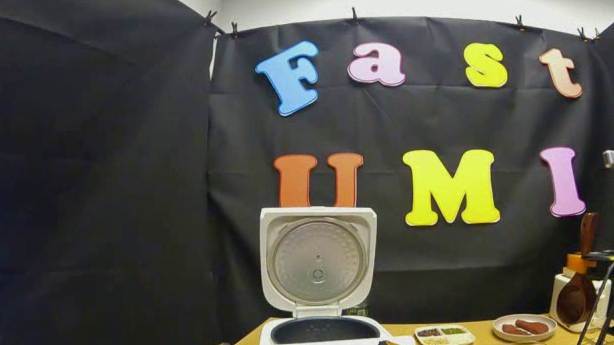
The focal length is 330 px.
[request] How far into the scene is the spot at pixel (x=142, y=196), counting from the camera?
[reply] 0.886 m.
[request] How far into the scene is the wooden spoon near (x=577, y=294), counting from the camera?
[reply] 0.336 m.
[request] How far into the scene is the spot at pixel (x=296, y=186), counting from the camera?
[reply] 1.142 m.
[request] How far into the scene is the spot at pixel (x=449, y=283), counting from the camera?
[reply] 0.957 m.
